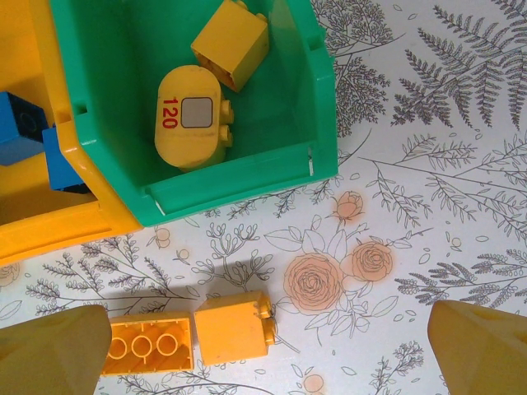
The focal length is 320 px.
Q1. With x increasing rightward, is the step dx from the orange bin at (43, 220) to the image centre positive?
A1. yes

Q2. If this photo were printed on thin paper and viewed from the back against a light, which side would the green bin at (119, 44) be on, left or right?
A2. right

